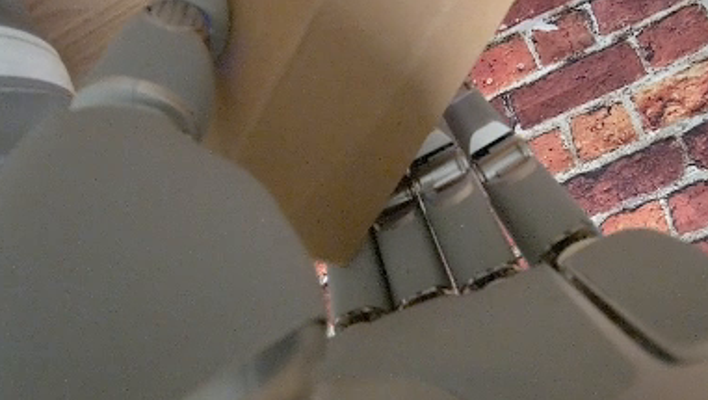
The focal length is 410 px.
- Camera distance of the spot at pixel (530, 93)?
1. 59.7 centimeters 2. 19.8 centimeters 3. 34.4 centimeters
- 1.
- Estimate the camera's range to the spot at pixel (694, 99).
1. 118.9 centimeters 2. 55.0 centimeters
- 2.
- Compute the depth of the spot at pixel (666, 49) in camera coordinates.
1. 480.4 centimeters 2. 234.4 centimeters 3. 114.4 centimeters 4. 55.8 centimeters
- 4.
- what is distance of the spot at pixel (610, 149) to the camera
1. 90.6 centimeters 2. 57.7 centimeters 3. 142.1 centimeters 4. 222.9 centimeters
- 2.
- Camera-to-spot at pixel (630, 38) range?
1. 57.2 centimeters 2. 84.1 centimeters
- 1.
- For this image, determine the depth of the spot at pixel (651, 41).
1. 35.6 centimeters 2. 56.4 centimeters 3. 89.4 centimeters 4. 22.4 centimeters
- 2.
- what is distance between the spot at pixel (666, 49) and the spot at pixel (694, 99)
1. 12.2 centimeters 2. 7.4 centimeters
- 2.
